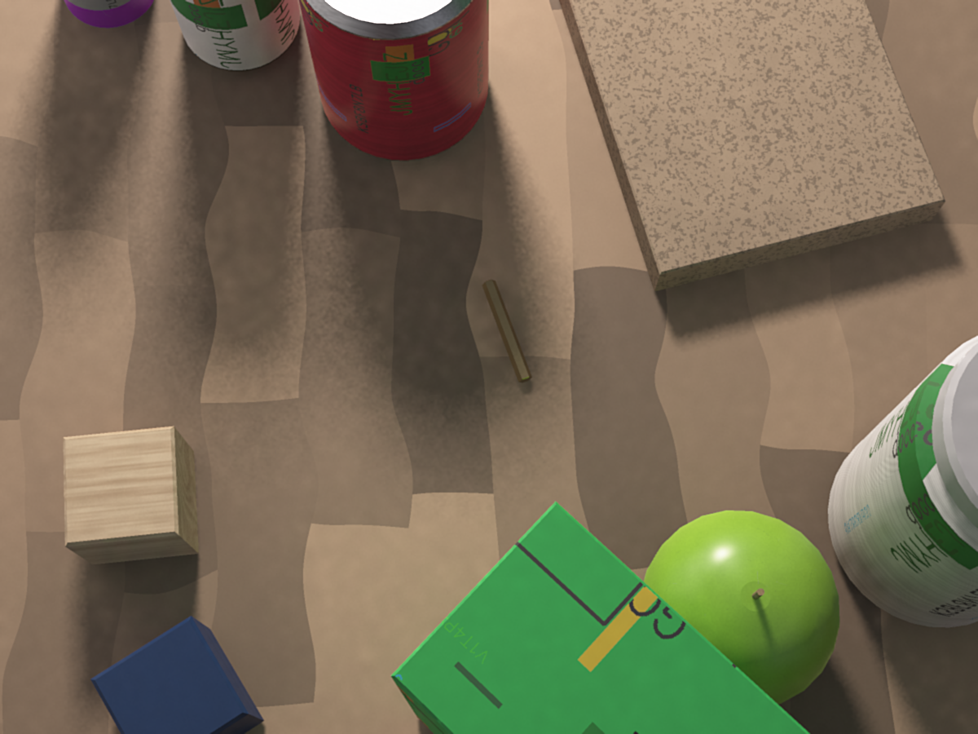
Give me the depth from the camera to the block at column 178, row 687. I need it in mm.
Approximately 514 mm.

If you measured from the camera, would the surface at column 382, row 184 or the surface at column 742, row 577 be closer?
The surface at column 742, row 577.

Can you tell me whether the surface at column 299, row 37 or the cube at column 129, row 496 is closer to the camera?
It looks like the cube at column 129, row 496 is nearer.

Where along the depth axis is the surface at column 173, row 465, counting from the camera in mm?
539 mm or so.

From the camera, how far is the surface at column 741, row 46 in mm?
Close to 616 mm.

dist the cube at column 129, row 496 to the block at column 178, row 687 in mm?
About 73 mm.

